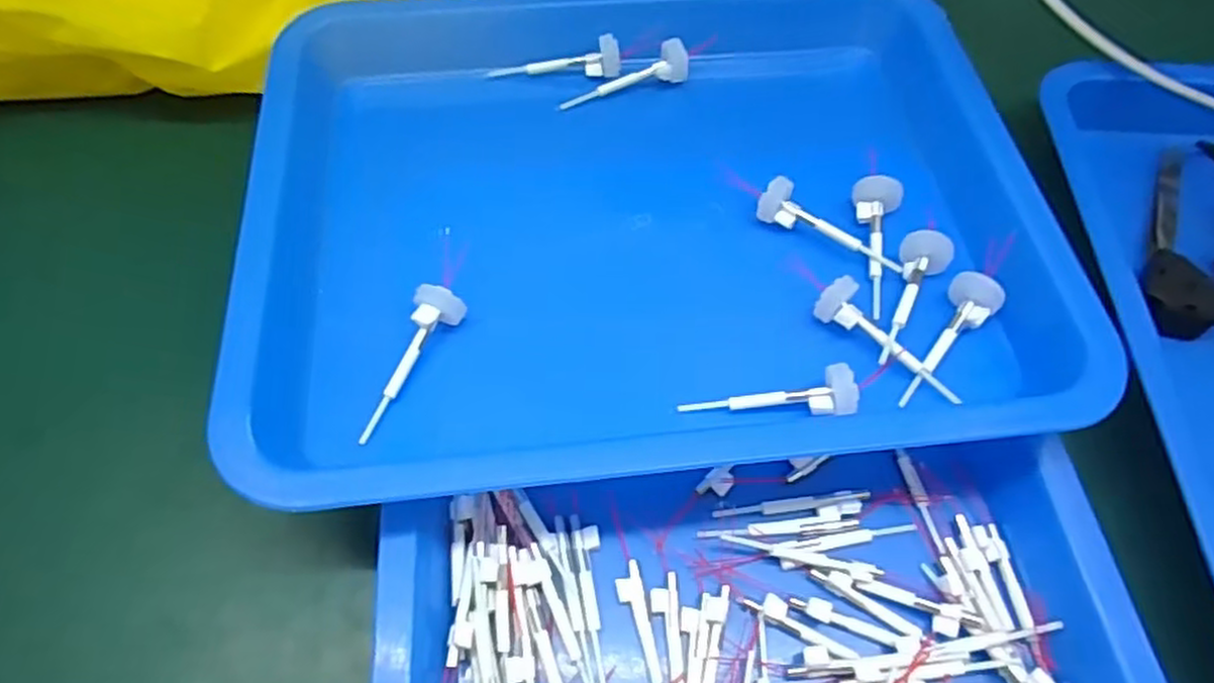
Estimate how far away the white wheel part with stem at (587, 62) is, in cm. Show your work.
Edges: (488, 76), (614, 36)
Actual span ≈ 6.7 cm
Span in the image = √((614 - 488)² + (76 - 36)²) = 132 px
Focal length ≈ 740 px
Depth = focal length · actual span / span in the image = 740 · 6.7 / 132 = 37.6 cm
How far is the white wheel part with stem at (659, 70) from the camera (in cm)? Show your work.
Edges: (561, 110), (678, 38)
Actual span ≈ 6.9 cm
Span in the image = √((678 - 561)² + (110 - 38)²) = 137 px
Depth = focal length · actual span / span in the image = 740 · 6.9 / 137 = 37.3 cm
